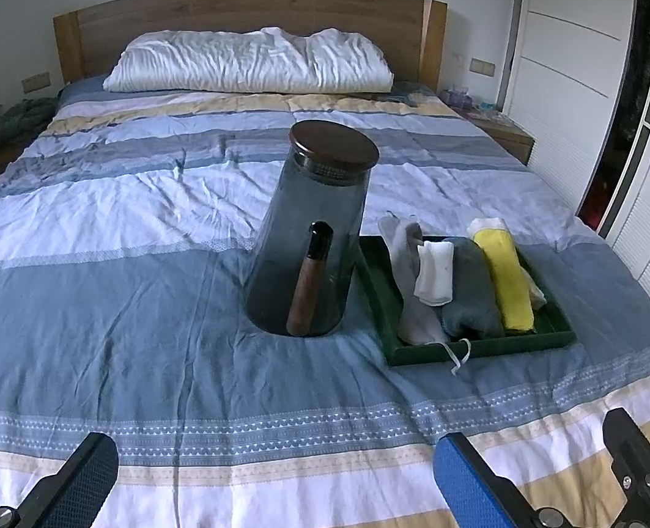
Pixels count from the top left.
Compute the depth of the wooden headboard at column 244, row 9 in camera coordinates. 1.59 m
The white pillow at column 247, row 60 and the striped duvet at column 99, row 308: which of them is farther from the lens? the white pillow
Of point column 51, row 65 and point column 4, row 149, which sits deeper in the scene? point column 51, row 65
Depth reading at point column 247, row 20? 1.64 m
